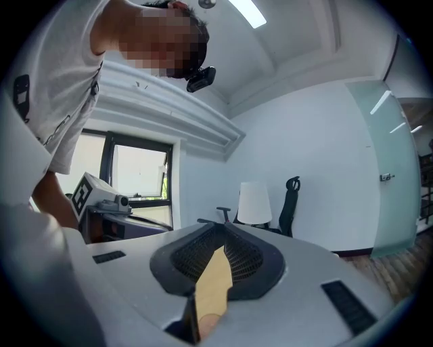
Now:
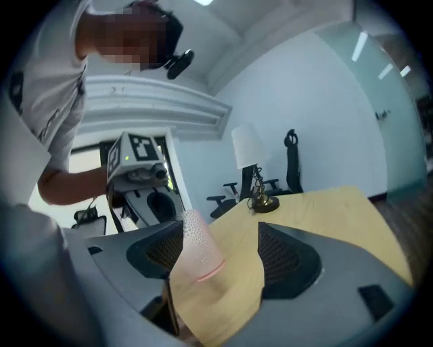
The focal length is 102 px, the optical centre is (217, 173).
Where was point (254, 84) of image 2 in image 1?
[272, 118]
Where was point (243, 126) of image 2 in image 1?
[254, 183]
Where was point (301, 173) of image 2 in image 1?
[295, 216]
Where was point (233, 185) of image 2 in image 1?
[226, 210]
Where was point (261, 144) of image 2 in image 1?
[266, 206]
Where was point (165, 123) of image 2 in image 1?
[177, 133]
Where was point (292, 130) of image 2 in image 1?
[297, 177]
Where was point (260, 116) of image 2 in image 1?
[269, 151]
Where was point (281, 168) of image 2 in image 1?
[277, 207]
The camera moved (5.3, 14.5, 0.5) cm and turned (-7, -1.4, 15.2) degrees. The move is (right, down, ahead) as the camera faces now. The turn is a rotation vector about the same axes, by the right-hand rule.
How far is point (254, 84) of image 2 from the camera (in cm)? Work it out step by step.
Same point in image 1: (272, 118)
Lens distortion: too large to triangulate
Depth by eye ≈ 124.5 cm
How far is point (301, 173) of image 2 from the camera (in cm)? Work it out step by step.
Same point in image 1: (295, 216)
Lens distortion: too large to triangulate
Depth by eye ≈ 111.8 cm
